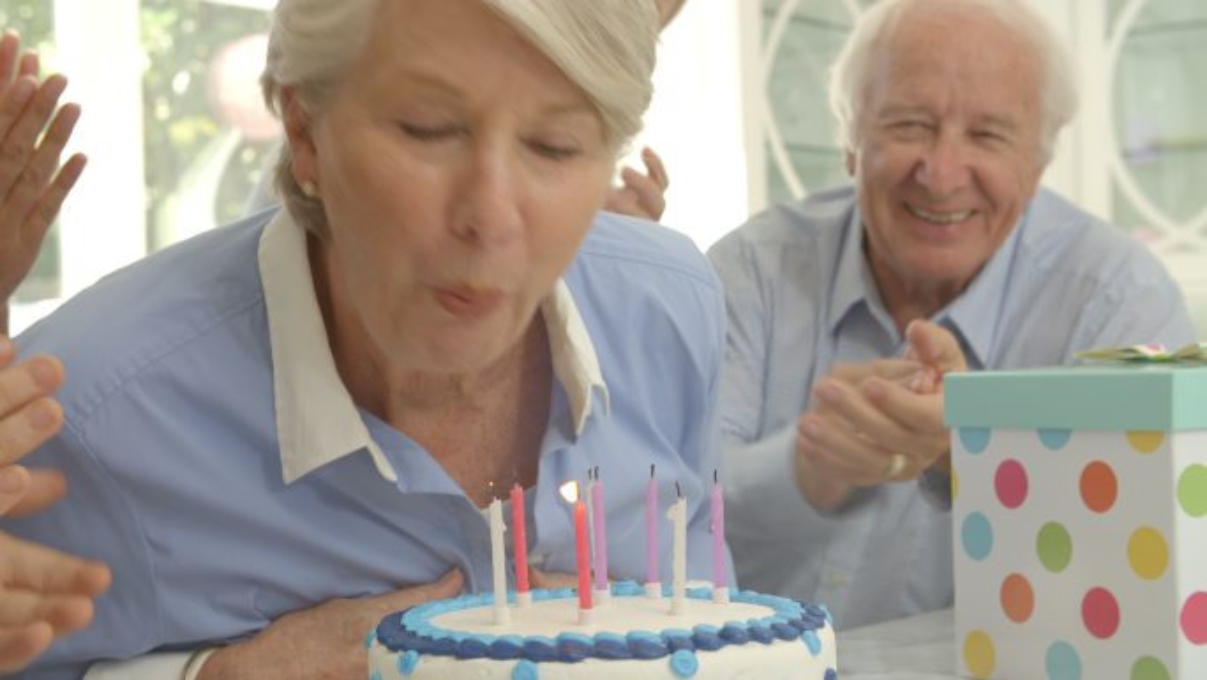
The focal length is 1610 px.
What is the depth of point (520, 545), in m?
0.998
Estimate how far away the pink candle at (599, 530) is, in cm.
102.8
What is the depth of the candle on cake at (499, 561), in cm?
95.8
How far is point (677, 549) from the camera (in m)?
0.989
